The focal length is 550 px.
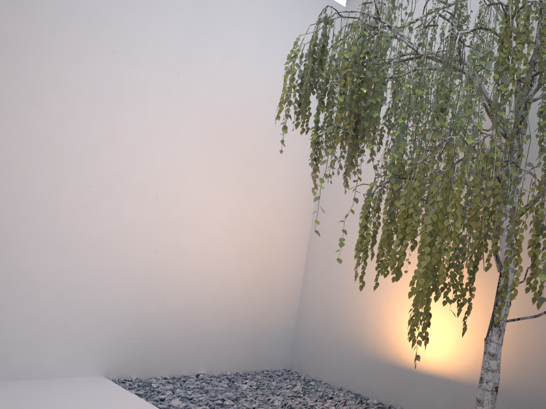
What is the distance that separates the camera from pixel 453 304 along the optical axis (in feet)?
11.3

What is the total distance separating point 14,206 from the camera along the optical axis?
3705mm

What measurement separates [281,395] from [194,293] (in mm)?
1012

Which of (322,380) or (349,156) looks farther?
(322,380)

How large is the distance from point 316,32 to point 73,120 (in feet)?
6.33

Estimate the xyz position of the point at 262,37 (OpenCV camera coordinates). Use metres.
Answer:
(-0.08, -1.30, 4.60)

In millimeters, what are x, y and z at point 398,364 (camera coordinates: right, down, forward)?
(876, 1135, 3734)

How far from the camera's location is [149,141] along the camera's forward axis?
412 centimetres

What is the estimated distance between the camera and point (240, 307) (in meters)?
4.50

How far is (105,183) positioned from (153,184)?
0.30m

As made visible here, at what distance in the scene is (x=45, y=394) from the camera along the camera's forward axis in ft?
11.2

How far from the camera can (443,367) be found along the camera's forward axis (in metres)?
3.40

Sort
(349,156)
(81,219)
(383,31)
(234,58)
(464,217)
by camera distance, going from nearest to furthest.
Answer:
(464,217), (383,31), (349,156), (81,219), (234,58)

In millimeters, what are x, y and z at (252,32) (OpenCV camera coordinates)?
(-155, -1321, 4543)

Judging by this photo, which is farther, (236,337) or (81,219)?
(236,337)

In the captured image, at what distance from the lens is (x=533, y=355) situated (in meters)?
2.87

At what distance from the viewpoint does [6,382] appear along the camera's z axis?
3.63 m

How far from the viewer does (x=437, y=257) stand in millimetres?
1601

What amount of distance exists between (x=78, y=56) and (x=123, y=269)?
1.36 meters

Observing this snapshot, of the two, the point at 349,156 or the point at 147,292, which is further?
the point at 147,292

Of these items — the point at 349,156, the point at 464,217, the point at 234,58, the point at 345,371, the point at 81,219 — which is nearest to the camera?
the point at 464,217

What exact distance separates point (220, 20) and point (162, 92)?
28.4 inches

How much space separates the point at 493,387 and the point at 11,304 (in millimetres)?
2827
